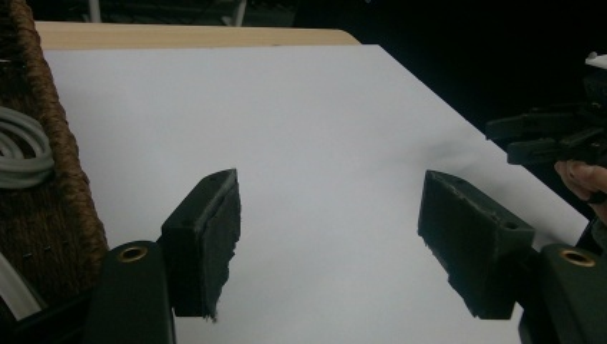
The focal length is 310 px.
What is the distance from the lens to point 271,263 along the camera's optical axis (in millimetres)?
259

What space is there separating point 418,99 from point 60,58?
1.707ft

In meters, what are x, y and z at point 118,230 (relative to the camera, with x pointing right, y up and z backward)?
(-0.138, -0.043, -0.231)

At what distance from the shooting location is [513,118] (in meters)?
0.37

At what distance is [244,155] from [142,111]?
0.369 feet

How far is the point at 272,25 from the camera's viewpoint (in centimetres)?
206.1

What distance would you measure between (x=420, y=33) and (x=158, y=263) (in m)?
1.60

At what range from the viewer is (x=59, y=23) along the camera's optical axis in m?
0.40

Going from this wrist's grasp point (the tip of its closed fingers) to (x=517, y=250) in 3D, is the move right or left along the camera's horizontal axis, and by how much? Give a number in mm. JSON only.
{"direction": "right", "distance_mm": 38}

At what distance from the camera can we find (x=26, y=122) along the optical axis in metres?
0.23

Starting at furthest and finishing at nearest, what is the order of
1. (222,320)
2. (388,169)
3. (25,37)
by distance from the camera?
(388,169)
(222,320)
(25,37)

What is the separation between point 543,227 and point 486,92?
0.93m

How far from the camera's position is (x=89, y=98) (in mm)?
303

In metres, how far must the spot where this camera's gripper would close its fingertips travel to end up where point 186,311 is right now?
0.06

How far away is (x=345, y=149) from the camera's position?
394mm

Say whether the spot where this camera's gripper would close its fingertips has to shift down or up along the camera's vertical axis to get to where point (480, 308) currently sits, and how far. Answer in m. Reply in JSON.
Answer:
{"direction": "down", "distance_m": 0.025}

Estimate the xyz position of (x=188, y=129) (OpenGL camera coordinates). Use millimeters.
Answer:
(-119, 44, -322)

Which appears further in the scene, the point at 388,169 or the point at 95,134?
the point at 388,169

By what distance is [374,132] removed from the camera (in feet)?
1.45

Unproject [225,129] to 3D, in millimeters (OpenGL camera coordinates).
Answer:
(-85, 46, -341)

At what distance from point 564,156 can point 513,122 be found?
0.227 feet

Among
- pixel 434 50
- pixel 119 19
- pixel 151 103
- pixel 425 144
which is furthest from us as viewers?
pixel 119 19

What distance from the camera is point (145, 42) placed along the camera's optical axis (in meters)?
0.43

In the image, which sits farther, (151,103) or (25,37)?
(151,103)

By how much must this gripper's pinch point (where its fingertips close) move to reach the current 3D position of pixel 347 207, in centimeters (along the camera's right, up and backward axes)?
(3.7, -3.0, -21.8)

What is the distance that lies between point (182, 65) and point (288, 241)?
26.3 centimetres

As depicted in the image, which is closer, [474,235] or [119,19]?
[474,235]
